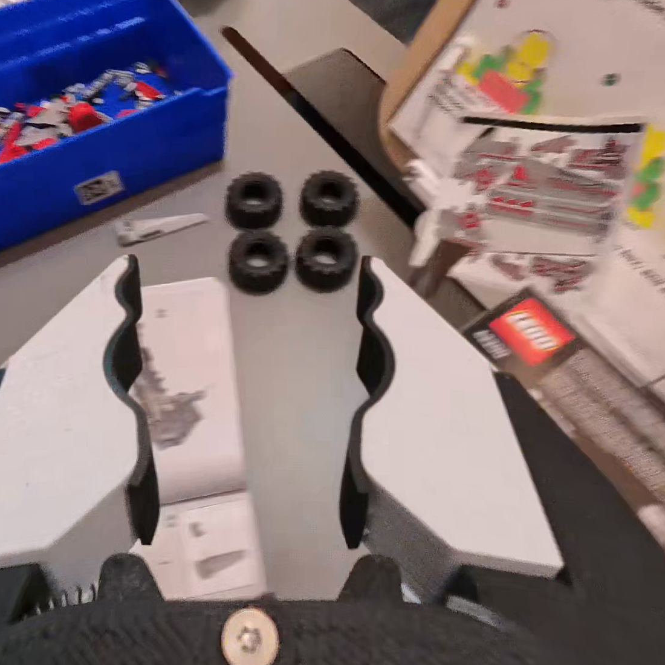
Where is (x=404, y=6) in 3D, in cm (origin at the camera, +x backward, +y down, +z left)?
(-184.7, -124.8, -25.0)

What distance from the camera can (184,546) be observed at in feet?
1.097

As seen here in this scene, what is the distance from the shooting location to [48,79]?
481mm

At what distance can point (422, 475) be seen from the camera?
76 millimetres

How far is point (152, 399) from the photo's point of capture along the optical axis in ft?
1.207

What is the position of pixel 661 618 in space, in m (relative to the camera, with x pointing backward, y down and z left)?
(-0.065, 0.032, -0.036)

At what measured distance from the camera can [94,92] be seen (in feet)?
1.635

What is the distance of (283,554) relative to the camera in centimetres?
34.7

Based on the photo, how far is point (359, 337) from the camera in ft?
1.404

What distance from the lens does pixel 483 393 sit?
3.62 inches

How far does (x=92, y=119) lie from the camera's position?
46.6 cm
